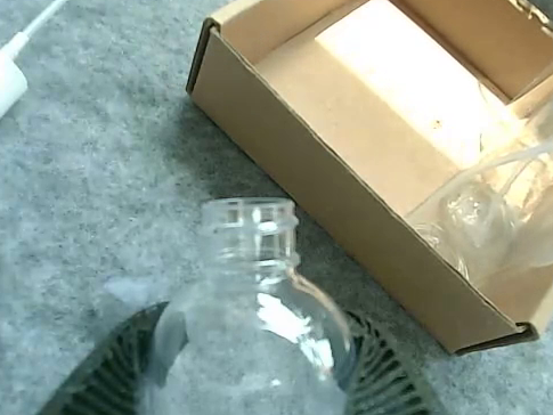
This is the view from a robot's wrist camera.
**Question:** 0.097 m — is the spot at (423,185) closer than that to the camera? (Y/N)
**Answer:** N.

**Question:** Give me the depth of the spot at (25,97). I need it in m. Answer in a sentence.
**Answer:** The estimated depth of the spot at (25,97) from the camera is 0.189 m.

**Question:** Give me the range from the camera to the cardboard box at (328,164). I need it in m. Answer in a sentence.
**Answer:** The image puts the cardboard box at (328,164) at a depth of 0.176 m.

